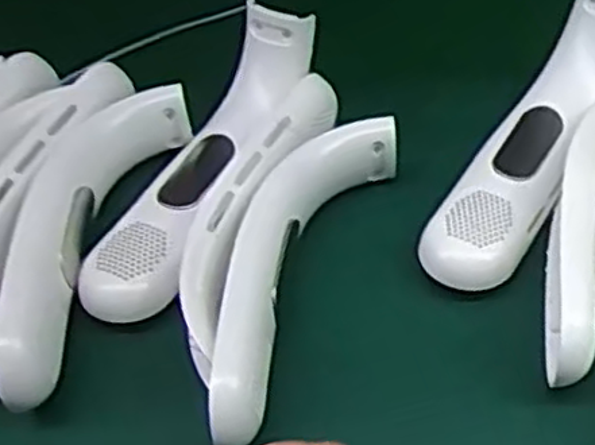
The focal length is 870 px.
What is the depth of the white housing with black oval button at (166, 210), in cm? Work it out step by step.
Edges: (294, 15), (103, 321)
Actual span ≈ 19.2 cm
Span in the image = √((294 - 103)² + (321 - 15)²) = 361 px
Depth = focal length · actual span / span in the image = 870 · 19.2 / 361 = 46.3 cm
